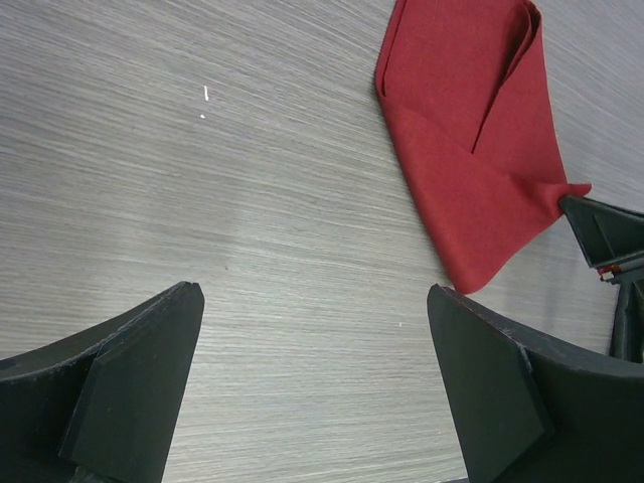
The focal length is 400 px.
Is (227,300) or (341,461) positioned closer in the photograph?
(227,300)

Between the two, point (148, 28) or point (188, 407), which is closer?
point (148, 28)

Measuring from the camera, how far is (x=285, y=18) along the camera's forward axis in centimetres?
31.9

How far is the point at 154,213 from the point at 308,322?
156mm

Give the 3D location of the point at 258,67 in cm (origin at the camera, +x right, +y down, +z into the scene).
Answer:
(-5.1, -13.9, 31.2)

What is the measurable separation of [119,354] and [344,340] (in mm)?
297

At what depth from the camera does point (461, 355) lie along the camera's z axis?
11.4 centimetres

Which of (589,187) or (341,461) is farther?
(589,187)

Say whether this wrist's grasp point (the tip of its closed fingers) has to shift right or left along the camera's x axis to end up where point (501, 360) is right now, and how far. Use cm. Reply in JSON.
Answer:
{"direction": "right", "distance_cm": 4.4}

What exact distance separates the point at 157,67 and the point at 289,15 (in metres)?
0.12

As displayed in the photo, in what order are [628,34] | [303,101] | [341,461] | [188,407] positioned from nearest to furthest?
[188,407] → [303,101] → [341,461] → [628,34]

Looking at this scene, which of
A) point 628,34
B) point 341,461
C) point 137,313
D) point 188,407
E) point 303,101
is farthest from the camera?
point 628,34

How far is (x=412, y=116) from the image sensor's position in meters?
0.38

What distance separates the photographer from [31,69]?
243mm

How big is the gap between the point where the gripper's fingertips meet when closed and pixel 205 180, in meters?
0.18

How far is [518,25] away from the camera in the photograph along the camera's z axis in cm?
43.9

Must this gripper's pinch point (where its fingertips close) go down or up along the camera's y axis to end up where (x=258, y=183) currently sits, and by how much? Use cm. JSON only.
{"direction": "up", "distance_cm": 6.7}

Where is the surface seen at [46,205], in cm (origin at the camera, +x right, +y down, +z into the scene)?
(-17.8, -2.4, 25.2)

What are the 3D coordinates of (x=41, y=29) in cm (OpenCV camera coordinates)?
(-17.6, -13.4, 24.4)

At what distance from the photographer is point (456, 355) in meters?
0.12

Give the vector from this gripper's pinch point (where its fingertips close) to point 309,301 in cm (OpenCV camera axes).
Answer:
(-0.9, 3.2, 19.9)

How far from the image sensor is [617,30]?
0.55 meters

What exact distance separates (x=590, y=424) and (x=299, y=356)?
0.987 feet

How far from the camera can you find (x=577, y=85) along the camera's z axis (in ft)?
1.69

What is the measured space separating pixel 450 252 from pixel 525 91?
0.21 m

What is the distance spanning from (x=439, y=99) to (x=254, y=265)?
252mm

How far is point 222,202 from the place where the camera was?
306 millimetres
